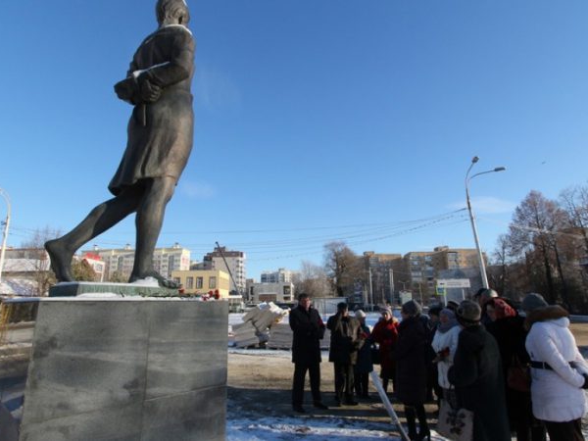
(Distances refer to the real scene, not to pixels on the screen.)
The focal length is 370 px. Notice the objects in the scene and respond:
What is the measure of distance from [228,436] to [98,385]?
2.80 metres

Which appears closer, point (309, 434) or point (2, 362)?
point (2, 362)

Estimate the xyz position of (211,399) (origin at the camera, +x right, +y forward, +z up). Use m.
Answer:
(-0.62, 2.78, -1.34)

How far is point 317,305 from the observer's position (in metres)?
35.4

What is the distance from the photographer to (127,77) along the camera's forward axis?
337 centimetres

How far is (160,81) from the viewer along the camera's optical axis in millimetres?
3340

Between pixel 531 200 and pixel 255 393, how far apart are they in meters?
39.8

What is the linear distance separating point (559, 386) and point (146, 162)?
4.01m

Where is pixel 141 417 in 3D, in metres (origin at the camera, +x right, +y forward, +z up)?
(-1.00, 2.44, -1.29)

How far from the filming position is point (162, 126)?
3365 mm

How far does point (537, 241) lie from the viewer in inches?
1460

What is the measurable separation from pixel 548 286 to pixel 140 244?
42905mm

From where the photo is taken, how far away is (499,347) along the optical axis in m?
3.75

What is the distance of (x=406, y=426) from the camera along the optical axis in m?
5.24

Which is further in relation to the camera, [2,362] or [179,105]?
[179,105]

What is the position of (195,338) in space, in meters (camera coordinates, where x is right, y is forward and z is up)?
(-0.74, 2.80, -0.89)

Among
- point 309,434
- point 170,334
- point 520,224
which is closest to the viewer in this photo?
point 170,334

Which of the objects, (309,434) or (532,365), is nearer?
(532,365)

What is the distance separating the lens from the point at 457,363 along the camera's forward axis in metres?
3.31

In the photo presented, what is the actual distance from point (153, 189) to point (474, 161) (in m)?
18.7

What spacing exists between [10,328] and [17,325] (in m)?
0.20

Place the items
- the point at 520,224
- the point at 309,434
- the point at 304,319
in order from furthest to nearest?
the point at 520,224, the point at 304,319, the point at 309,434

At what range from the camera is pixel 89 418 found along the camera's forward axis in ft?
7.38
